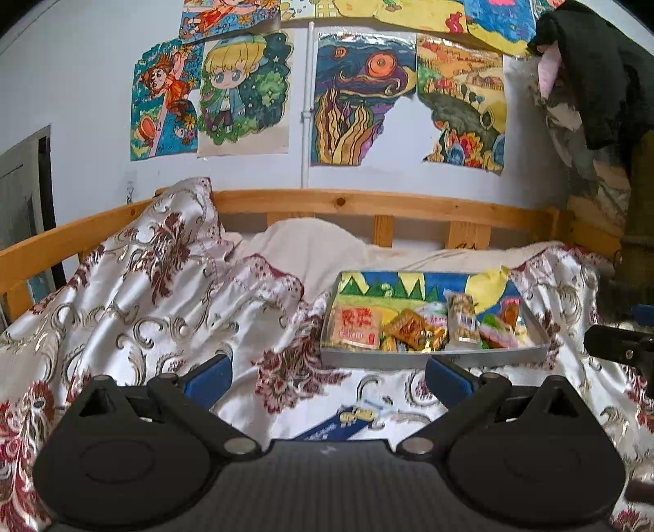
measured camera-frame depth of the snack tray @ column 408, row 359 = 0.400 m
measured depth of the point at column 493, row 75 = 0.594 m
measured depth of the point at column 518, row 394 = 0.080 m
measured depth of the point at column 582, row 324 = 0.409 m
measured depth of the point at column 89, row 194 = 0.771 m
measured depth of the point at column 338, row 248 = 0.658 m
